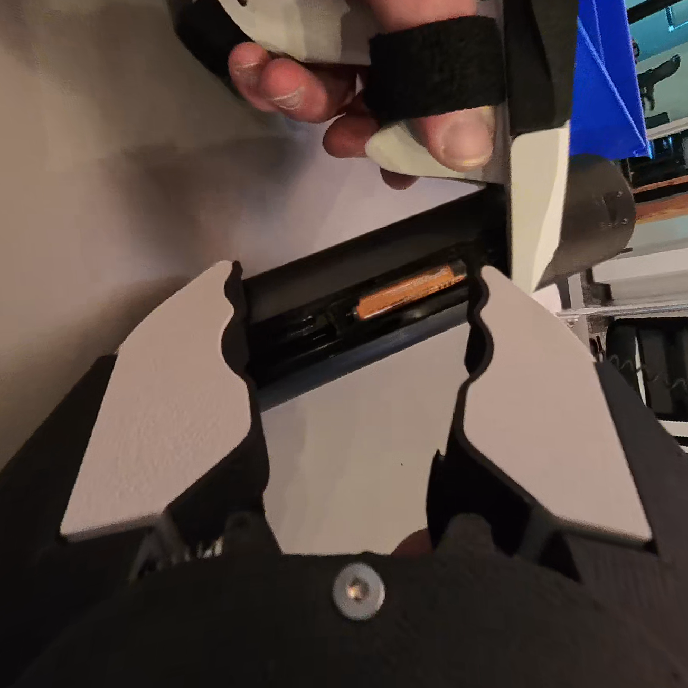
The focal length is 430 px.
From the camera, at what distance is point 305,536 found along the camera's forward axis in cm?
18.3

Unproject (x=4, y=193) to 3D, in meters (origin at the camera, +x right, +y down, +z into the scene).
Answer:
(-0.090, -0.041, 0.112)

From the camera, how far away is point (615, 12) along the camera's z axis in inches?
15.31

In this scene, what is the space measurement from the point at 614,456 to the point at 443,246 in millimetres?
82

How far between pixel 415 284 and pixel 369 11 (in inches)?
3.42

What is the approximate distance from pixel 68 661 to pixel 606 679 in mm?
55

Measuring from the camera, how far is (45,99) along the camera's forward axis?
118 millimetres

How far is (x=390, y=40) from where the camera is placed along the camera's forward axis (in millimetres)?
100

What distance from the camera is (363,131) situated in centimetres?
15.9

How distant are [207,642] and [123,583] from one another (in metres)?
0.015

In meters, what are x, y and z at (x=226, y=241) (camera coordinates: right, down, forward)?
(-0.044, -0.040, 0.160)

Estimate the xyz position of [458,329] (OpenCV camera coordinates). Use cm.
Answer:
(7.9, -1.2, 28.9)

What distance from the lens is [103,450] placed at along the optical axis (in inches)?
2.89

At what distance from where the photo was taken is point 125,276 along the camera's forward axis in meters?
0.134

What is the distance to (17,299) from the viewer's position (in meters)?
0.114

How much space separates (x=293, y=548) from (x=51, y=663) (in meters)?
0.137

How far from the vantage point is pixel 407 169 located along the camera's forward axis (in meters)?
0.133

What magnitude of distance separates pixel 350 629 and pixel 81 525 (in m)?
0.040
